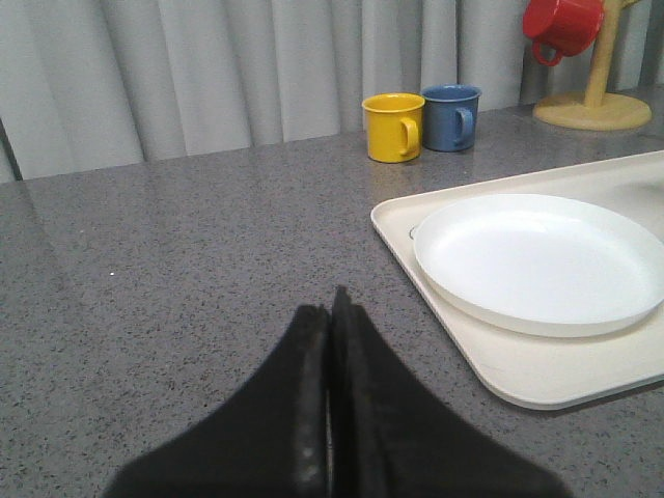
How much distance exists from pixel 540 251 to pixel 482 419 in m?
0.187

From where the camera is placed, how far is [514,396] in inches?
11.25

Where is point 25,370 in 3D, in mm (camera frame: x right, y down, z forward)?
(-208, 98, 346)

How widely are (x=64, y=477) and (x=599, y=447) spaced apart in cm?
28.1

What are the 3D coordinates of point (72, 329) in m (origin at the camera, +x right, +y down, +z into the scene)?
(-0.194, 0.077, 0.382)

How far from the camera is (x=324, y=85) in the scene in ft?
2.329

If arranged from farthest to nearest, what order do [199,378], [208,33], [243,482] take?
[208,33] > [199,378] > [243,482]

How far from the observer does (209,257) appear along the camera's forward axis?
18.06 inches

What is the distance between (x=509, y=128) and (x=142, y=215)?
498 millimetres

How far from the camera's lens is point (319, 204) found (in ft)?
1.774

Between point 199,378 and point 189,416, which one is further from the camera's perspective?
point 199,378

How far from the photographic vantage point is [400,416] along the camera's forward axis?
0.073m

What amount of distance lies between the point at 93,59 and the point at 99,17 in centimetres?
4.9

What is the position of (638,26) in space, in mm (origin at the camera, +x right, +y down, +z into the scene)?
(470, -307, 788)

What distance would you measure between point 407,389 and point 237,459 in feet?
0.102

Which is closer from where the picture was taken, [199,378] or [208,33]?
[199,378]

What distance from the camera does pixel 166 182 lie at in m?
0.629

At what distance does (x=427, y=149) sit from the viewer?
26.09 inches

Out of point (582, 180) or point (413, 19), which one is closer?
point (582, 180)

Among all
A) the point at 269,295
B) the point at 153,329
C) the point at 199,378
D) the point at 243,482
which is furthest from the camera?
the point at 269,295

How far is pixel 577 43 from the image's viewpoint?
0.652 meters

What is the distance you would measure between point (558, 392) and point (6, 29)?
0.657 metres

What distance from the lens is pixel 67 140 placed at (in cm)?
65.2
